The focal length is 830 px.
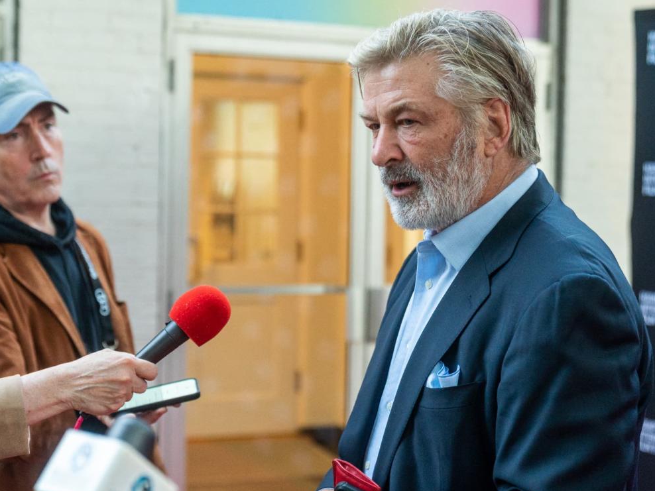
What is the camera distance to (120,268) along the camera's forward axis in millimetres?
3677

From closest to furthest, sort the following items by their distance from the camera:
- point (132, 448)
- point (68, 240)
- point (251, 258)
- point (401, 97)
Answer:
point (132, 448), point (401, 97), point (68, 240), point (251, 258)

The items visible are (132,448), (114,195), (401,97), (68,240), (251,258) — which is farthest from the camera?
(251,258)

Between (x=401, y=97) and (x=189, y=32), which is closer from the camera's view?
(x=401, y=97)

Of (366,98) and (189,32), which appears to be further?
(189,32)

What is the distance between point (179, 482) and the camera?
12.3 ft

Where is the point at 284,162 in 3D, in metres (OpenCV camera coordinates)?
(-0.33, -0.64, 6.34)

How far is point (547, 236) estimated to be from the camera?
1.32 metres

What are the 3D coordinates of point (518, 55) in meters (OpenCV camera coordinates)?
(0.34, -0.34, 1.48)

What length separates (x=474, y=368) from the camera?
1.30 metres

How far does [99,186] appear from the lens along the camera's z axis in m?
3.66

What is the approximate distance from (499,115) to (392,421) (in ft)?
1.87

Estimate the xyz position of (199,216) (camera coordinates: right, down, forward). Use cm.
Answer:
(-95, -22, 615)

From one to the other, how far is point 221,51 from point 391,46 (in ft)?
8.12

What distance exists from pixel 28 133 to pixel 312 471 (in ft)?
12.1

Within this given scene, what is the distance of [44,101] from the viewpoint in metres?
2.30

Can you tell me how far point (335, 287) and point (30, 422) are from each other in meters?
2.63

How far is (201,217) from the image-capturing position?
615 centimetres

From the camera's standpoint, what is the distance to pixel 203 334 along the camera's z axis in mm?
1600

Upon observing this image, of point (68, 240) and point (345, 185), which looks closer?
point (68, 240)

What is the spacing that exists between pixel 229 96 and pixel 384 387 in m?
4.88

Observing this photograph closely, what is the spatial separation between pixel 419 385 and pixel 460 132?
0.45m

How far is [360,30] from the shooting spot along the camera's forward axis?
157 inches
